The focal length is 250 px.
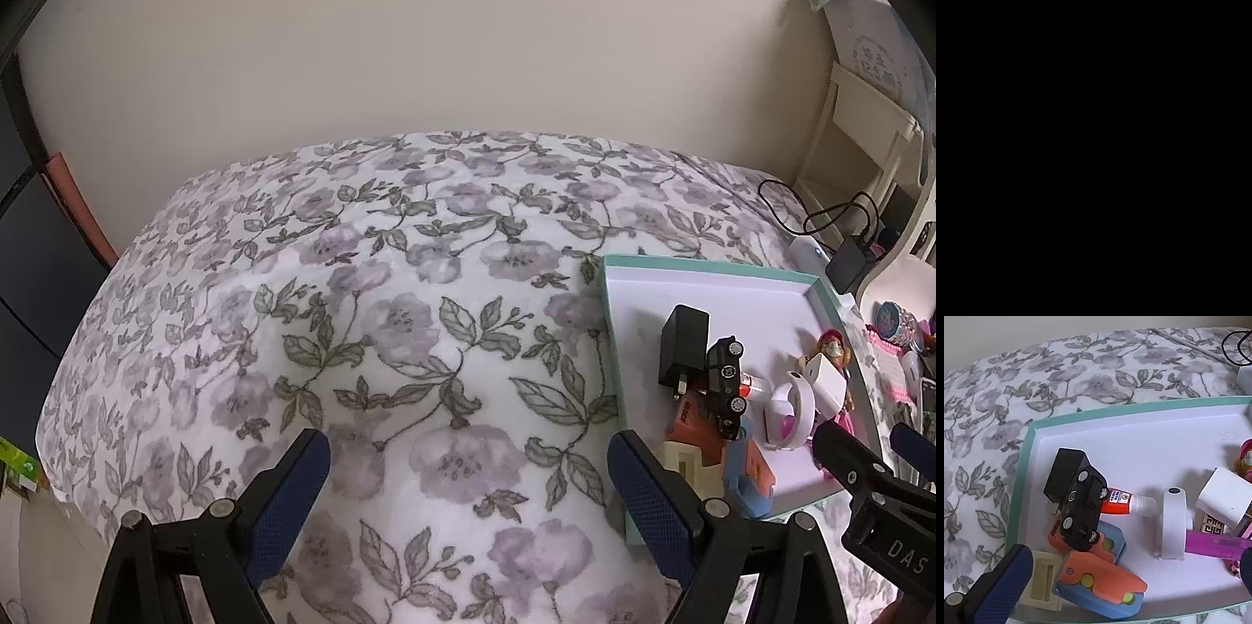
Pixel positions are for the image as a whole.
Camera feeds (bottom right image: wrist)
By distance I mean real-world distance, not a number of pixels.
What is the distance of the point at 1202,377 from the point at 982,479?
0.346 metres

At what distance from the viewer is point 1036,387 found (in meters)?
0.402

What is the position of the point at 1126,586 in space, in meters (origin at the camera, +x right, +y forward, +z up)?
(0.019, 0.176, -0.089)

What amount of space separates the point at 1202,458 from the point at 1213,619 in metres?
0.168

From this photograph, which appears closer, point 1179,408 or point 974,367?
point 1179,408

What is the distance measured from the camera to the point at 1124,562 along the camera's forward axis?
214mm

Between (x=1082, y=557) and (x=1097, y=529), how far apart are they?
1.80 inches

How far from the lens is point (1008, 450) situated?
1.092 feet

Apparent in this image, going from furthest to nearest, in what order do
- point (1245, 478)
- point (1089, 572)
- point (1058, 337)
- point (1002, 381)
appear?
point (1058, 337) → point (1002, 381) → point (1245, 478) → point (1089, 572)

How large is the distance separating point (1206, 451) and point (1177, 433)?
4.3 cm

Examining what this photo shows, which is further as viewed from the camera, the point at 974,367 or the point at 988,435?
the point at 974,367

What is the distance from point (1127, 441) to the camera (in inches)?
11.51

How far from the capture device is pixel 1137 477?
263 mm

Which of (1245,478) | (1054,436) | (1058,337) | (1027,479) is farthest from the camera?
(1058,337)

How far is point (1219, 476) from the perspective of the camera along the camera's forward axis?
0.195 metres

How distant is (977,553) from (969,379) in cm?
43.3

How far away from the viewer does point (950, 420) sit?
415 mm

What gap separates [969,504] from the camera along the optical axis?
0.295m

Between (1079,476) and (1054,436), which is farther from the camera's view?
(1054,436)

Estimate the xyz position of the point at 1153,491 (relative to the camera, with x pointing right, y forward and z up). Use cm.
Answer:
(5.6, 24.9, -2.3)

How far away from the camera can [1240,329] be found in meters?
0.417

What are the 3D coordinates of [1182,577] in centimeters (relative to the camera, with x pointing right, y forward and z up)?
(7.2, 19.5, -9.4)

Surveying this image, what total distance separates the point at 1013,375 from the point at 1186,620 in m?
0.487
